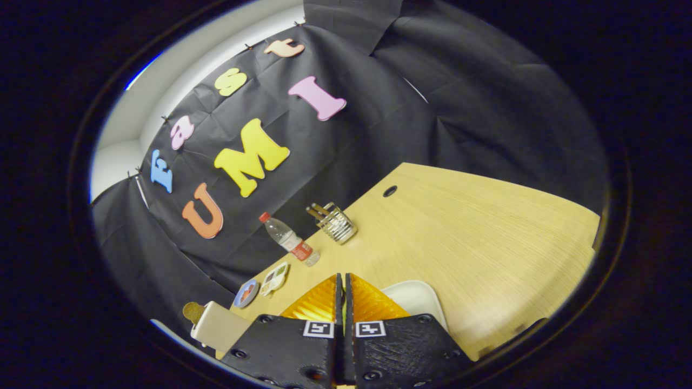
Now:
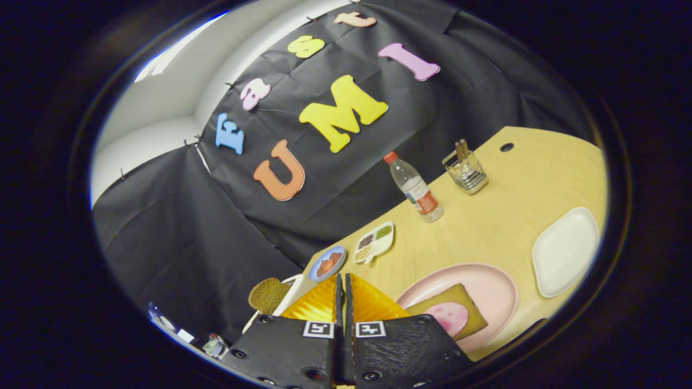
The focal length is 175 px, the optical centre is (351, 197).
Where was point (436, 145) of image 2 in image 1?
[333, 187]
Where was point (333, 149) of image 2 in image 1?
[243, 194]
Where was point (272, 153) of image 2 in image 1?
[195, 195]
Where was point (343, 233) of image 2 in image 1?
[261, 267]
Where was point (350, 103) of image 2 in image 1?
[256, 149]
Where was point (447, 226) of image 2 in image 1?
[319, 272]
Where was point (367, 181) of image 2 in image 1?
hidden
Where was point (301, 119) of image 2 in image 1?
[216, 164]
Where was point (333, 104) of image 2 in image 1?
[241, 149]
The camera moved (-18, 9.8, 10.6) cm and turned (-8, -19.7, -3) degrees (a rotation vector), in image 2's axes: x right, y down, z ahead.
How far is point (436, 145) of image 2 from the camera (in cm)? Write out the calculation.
Same point in image 1: (333, 187)
Lens distortion: too large to triangulate
Depth by eye ~ 68.9 cm
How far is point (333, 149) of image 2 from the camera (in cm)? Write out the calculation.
Same point in image 1: (243, 194)
Lens distortion: too large to triangulate
Depth by eye ~ 80.5 cm
